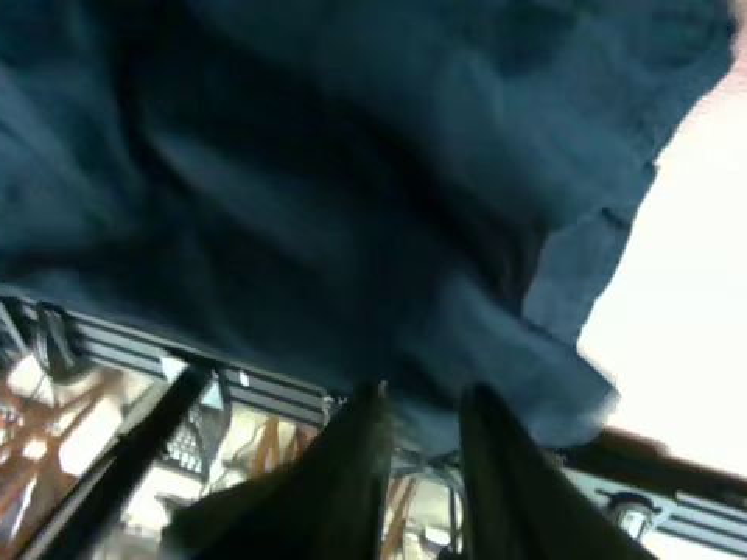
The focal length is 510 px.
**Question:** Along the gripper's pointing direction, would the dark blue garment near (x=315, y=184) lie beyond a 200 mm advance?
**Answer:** No.

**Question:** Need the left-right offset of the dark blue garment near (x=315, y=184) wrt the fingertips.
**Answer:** Estimate: 1.8 in left.

